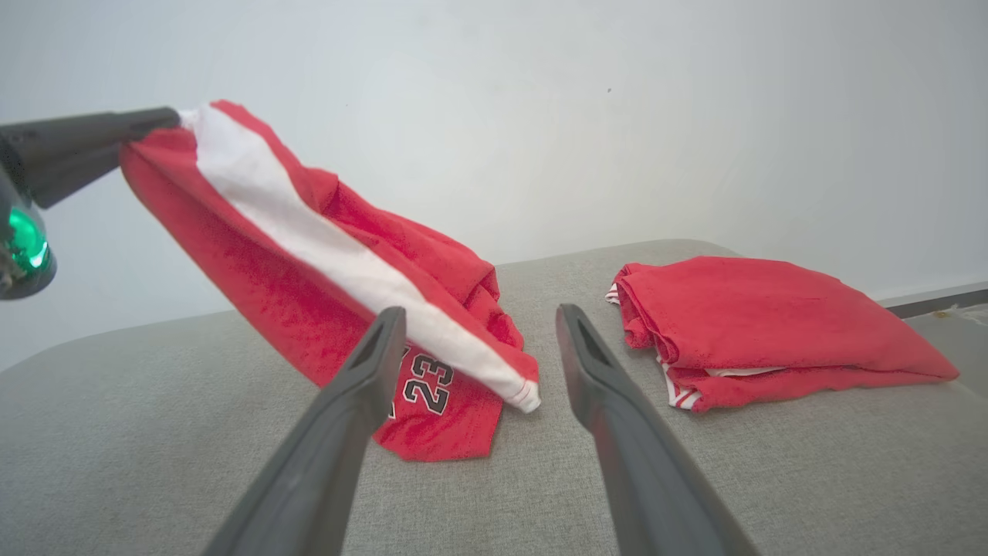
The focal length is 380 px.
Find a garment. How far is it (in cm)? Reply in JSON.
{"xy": [313, 259], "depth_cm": 19.3}
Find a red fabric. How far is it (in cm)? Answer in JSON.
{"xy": [732, 313], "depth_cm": 28.8}
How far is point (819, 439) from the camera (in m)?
0.227
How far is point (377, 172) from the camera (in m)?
0.616
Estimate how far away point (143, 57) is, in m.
0.529
